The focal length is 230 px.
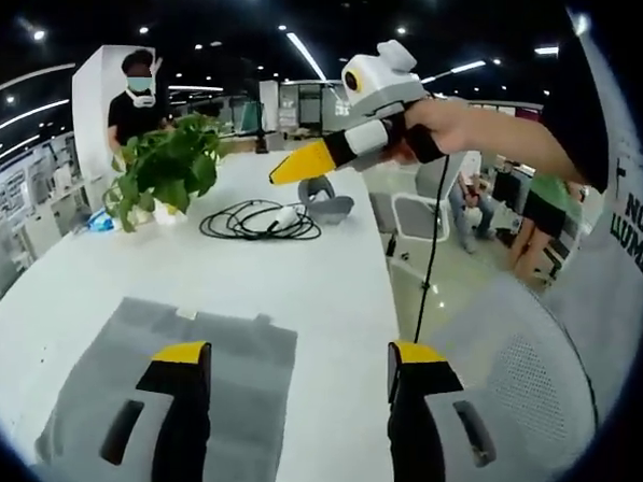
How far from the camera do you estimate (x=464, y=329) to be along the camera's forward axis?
1.206 metres

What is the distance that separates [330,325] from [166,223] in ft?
1.818

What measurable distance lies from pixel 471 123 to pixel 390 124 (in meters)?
0.097

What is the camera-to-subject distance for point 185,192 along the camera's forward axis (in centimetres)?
44.9

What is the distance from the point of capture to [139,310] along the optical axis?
29.1 centimetres

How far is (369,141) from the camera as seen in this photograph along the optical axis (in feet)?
0.561

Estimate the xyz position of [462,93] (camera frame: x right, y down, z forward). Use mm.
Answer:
(3782, -3868, 4208)

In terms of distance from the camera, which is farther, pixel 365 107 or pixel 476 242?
pixel 476 242

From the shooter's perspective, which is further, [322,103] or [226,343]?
[322,103]

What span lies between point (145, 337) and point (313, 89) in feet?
19.659

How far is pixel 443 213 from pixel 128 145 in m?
1.356

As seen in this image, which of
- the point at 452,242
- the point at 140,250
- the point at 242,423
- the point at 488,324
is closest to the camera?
the point at 242,423

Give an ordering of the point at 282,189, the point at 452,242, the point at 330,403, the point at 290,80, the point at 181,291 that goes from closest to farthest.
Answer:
the point at 330,403 < the point at 181,291 < the point at 282,189 < the point at 452,242 < the point at 290,80

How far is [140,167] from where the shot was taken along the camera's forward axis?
396 millimetres

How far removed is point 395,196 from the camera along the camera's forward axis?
994mm

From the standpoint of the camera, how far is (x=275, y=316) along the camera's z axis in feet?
1.059

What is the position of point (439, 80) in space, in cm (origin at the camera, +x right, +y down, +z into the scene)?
(302.5, -399.0, 407.6)

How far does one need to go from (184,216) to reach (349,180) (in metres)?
0.651

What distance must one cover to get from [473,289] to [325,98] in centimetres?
532.1

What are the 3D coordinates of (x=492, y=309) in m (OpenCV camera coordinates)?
(1.320, 0.514, 1.329)

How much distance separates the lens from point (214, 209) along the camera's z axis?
0.657 m

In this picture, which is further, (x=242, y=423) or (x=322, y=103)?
(x=322, y=103)

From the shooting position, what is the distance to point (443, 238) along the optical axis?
3.657 ft
